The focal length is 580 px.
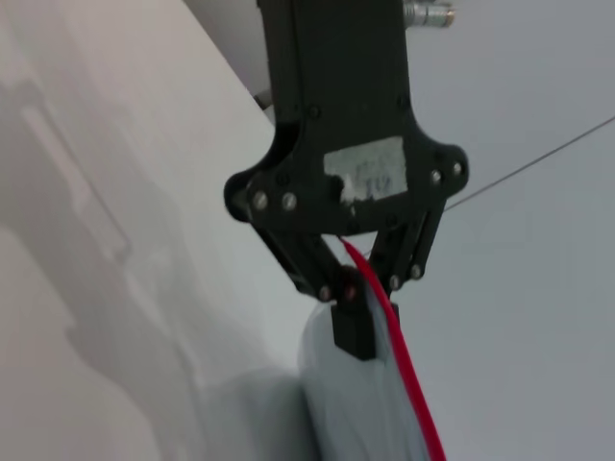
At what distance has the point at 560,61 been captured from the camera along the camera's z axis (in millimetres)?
684

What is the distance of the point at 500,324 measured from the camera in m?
0.60

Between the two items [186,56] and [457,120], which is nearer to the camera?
[186,56]

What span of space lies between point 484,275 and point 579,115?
0.21 metres

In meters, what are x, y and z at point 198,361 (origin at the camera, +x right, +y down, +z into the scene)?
(-0.055, 0.062, 0.277)

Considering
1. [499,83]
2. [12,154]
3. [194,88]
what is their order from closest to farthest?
[12,154] < [194,88] < [499,83]

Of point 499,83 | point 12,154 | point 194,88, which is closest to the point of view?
point 12,154

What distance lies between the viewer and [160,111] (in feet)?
1.30

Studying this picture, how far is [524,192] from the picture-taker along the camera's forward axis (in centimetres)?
64.1

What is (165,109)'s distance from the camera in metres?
0.41

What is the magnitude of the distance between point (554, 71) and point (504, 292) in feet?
0.89

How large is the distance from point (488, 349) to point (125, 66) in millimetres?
434

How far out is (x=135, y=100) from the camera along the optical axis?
37.1 centimetres

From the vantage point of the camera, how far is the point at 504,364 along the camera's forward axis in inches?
23.05

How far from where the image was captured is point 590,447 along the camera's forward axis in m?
0.54

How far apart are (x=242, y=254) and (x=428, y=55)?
1.572 ft

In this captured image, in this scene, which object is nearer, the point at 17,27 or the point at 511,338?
the point at 17,27

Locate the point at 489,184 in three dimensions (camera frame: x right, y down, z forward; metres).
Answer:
(0.204, -0.055, 0.678)

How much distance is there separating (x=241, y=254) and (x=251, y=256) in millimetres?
15

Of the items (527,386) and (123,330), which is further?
(527,386)

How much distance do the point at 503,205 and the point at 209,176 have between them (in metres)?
0.36

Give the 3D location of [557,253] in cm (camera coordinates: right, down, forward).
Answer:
(25.1, 2.2, 60.5)

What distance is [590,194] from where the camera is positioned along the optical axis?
24.12 inches
